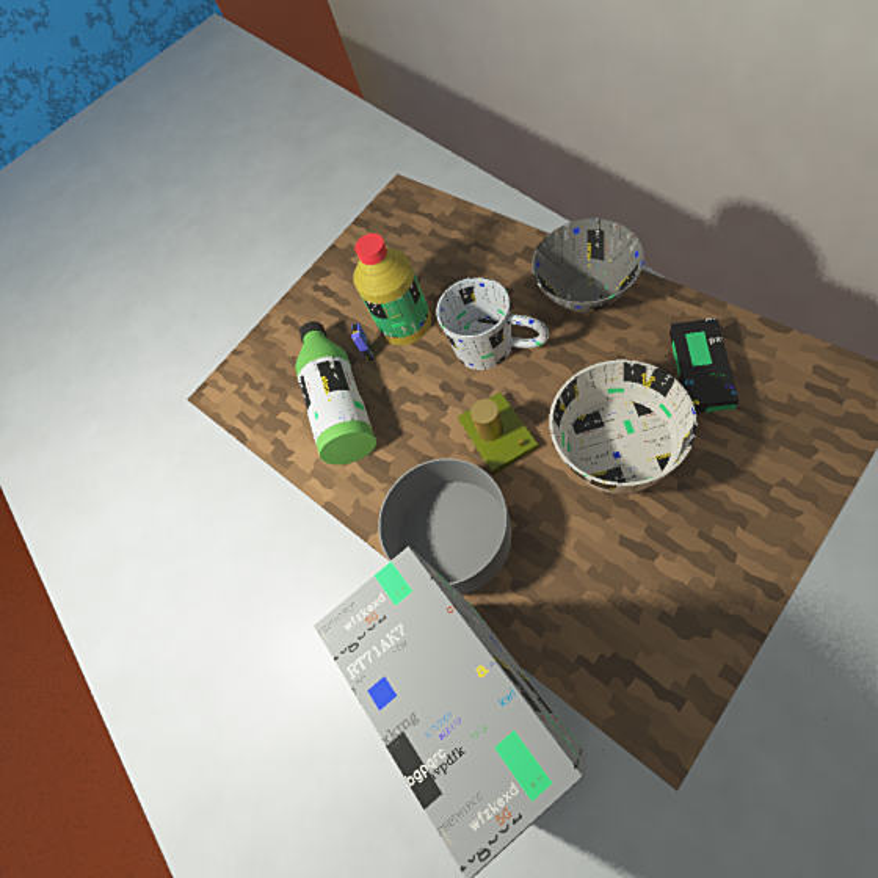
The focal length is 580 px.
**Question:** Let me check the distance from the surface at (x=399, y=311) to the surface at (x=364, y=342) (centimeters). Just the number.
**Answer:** 5.7

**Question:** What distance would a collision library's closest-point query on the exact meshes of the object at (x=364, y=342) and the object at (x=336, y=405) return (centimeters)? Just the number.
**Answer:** 1.5

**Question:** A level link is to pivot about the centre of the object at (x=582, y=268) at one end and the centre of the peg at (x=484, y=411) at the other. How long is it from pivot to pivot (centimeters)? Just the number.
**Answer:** 19.9

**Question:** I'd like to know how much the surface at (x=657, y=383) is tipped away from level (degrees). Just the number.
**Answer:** 79

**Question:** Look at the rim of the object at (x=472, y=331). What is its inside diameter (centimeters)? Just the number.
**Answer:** 7.3

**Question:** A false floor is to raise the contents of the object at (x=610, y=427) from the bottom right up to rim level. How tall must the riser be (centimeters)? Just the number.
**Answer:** 5.2

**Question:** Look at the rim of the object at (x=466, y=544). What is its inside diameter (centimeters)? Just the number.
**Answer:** 11.6

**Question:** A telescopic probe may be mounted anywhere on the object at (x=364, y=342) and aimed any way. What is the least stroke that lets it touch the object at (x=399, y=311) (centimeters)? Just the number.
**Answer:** 1.7

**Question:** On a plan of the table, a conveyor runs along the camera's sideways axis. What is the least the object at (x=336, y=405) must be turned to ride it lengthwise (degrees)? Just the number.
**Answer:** 70

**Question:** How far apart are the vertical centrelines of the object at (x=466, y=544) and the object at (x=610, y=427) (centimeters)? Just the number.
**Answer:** 18.6

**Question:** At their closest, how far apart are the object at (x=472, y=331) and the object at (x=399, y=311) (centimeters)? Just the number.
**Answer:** 3.5

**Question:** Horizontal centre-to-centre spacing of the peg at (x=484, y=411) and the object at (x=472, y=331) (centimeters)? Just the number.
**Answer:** 11.4

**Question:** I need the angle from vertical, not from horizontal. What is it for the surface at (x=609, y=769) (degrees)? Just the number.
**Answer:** 90

